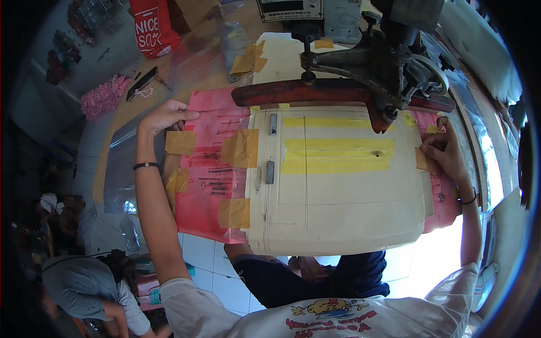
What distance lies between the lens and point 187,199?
290 mm

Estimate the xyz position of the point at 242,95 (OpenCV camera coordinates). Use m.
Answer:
(-0.040, -0.117, 0.270)

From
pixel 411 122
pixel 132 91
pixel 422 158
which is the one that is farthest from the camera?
pixel 132 91

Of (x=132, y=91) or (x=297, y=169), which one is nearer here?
(x=297, y=169)

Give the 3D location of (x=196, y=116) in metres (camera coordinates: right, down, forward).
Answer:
(-0.148, -0.104, 0.333)

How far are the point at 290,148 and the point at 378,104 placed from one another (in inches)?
6.44

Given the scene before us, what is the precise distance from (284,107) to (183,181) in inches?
9.31

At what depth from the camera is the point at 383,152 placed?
25.1cm

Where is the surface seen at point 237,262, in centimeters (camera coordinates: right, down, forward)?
(-10.5, 34.0, 53.4)

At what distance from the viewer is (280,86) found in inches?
10.03

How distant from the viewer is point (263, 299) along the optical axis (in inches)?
16.79

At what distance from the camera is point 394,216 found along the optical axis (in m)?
0.212

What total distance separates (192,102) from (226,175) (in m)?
0.197

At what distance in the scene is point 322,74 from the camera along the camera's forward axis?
22.9cm

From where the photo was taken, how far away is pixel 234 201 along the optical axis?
26.7 centimetres

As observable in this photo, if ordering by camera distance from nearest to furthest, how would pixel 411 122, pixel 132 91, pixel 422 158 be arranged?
pixel 422 158 → pixel 411 122 → pixel 132 91

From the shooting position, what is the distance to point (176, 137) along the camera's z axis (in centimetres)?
32.5

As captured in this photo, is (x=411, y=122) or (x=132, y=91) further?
(x=132, y=91)

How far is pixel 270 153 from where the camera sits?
28.7 centimetres

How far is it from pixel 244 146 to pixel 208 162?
74 mm

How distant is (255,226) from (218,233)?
0.204 feet

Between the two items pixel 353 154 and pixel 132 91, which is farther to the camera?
pixel 132 91

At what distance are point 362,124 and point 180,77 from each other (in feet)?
1.562
